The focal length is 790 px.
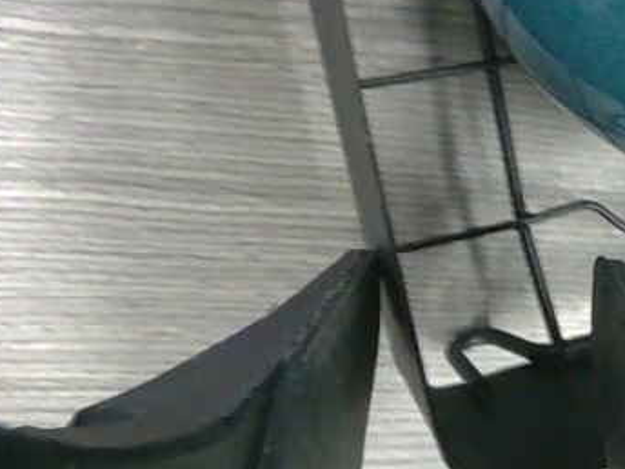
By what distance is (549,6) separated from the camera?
99 mm

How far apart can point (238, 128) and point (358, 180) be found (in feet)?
0.10

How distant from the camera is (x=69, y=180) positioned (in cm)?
18.5

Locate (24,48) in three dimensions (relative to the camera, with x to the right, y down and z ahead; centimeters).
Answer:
(-5.9, -4.0, 18.1)

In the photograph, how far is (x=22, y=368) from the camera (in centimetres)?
19.0

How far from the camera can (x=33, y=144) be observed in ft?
0.60

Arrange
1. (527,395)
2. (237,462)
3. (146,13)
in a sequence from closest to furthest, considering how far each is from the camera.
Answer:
(237,462) < (527,395) < (146,13)

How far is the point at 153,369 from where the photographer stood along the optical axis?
19.2cm

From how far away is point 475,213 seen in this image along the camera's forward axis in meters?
0.19

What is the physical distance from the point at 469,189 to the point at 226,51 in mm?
65

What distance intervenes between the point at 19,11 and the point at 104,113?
0.087 ft

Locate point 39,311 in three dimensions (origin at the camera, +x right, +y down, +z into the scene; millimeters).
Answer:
(-57, 16, 189)

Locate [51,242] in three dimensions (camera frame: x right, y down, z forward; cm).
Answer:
(-5.4, 0.1, 18.7)

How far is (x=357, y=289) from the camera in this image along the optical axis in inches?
5.13

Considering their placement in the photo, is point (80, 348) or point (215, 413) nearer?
point (215, 413)

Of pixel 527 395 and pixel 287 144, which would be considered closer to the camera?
pixel 527 395

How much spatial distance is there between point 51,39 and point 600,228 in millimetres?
134

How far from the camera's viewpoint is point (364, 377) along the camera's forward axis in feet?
0.45

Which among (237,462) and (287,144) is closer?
(237,462)

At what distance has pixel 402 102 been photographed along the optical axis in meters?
0.19

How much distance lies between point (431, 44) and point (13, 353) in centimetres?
11.5

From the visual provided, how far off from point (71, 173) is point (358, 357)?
0.09 m

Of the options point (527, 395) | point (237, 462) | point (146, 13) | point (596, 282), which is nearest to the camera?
point (237, 462)
